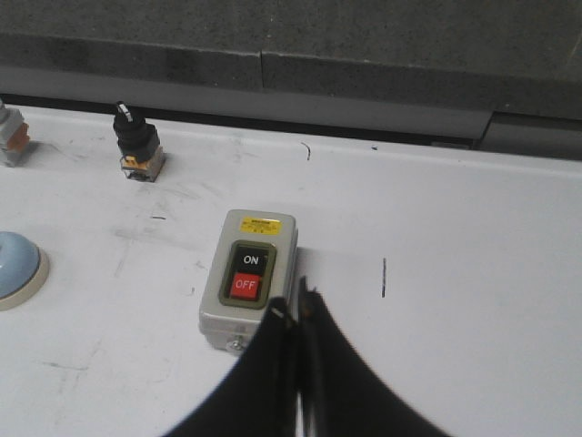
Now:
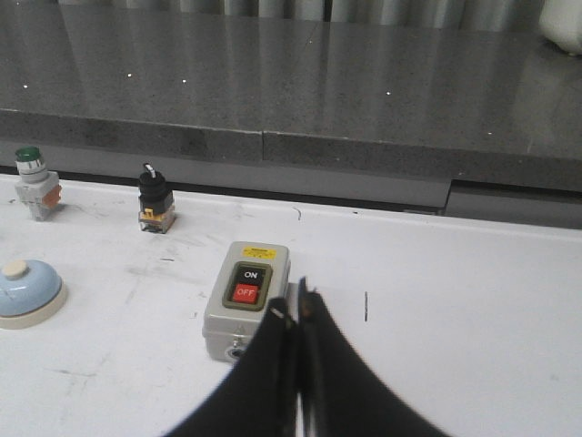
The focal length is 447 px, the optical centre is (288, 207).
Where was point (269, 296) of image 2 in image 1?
[273, 286]
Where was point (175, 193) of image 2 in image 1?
[161, 127]
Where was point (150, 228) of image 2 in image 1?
[136, 176]
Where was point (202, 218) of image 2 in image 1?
[195, 159]
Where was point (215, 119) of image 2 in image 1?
[203, 34]
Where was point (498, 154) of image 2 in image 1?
[559, 83]
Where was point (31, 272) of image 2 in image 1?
[0, 253]
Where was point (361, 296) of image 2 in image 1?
[379, 264]
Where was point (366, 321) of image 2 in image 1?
[383, 297]
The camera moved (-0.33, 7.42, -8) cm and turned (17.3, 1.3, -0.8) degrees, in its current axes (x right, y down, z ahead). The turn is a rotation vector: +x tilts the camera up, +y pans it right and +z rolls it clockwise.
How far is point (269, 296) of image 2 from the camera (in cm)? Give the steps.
Match in image 1: (273, 286)
Lens distortion: small
Without the rotation = (273, 286) rotated by (-17.3, -1.3, 0.8) degrees = (258, 438)
Disparity in y = 438 − 296 = 142 px
Pixels from centre = 438 − 207 = 231 px
Depth = (focal length × move down − pixels from centre × move ahead) / disparity = (447 × 7.42 − 231 × (-8)) / 142 = (3316.74 − (-1848)) / 142 = 5164.74 / 142 = 36.4 cm
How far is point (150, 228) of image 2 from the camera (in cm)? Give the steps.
Match in image 1: (136, 176)
Lens distortion: small
Without the rotation = (136, 176) rotated by (-17.3, -1.3, 0.8) degrees = (120, 311)
Disparity in y = 311 − 228 = 83 px
Pixels from centre = 311 − 207 = 104 px
Depth = (focal length × move down − pixels from centre × move ahead) / disparity = (447 × 7.42 − 104 × (-8)) / 83 = (3316.74 − (-832)) / 83 = 4148.74 / 83 = 50.0 cm
